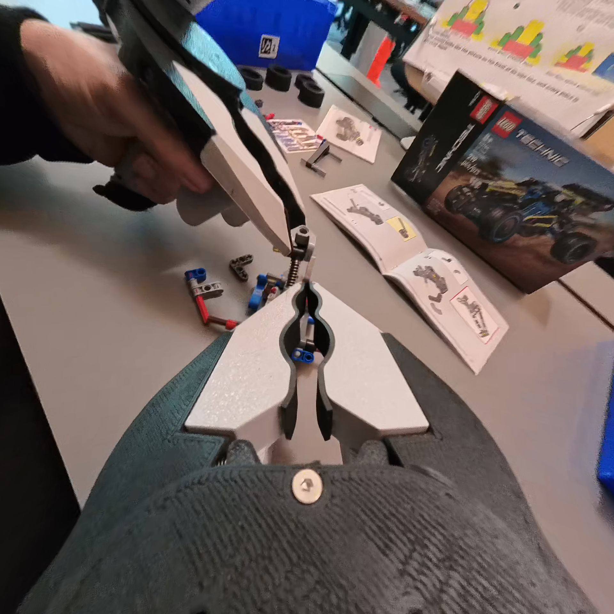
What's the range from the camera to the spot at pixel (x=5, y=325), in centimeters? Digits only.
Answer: 15.7
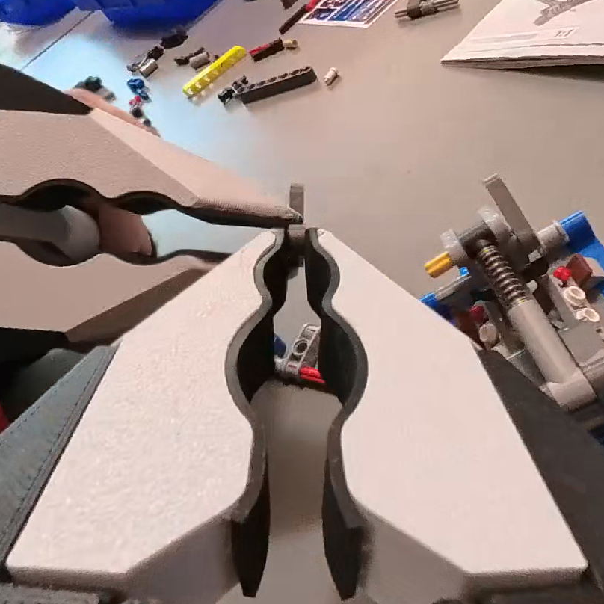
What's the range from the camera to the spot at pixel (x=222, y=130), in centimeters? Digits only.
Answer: 38.6
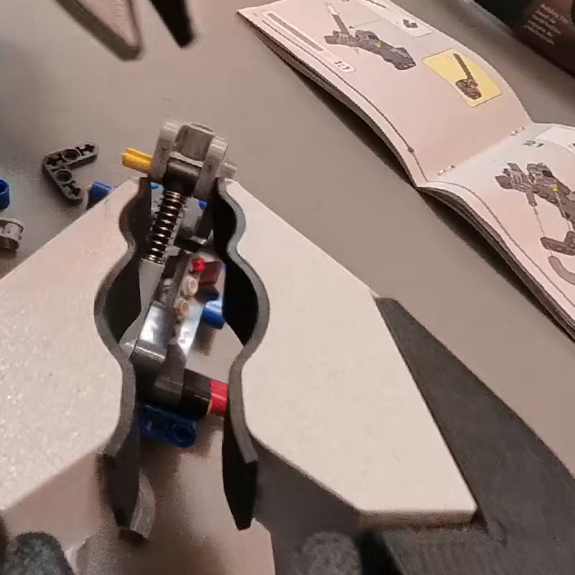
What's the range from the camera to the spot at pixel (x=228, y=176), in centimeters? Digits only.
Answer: 14.4
